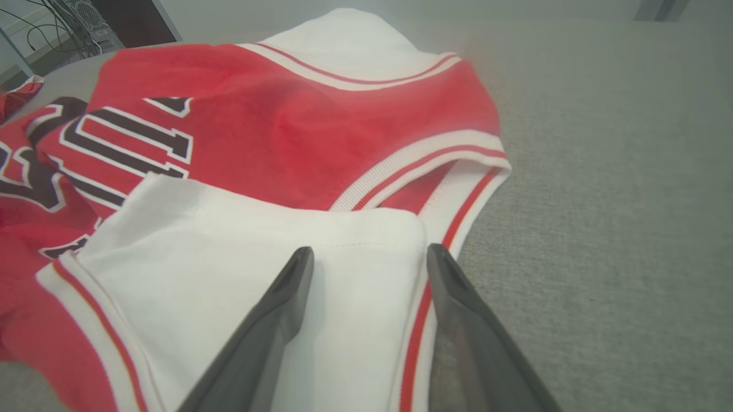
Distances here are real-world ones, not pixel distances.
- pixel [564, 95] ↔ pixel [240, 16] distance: 0.675 m.
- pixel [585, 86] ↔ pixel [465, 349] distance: 0.182 m.
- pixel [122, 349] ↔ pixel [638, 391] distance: 0.168 m.
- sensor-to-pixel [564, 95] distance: 0.164 m.
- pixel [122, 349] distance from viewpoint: 0.095 m.
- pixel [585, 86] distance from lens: 0.168 m.
